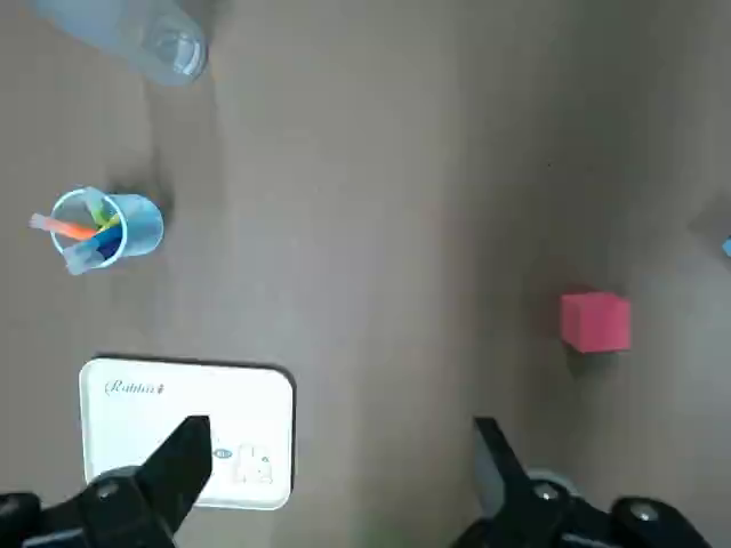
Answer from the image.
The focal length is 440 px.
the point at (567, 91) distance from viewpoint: 0.55 m
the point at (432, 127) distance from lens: 0.56 m
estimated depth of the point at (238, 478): 0.66 m
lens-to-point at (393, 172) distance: 0.57 m
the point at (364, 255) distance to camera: 0.59 m
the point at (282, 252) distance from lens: 0.59 m
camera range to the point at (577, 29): 0.54 m
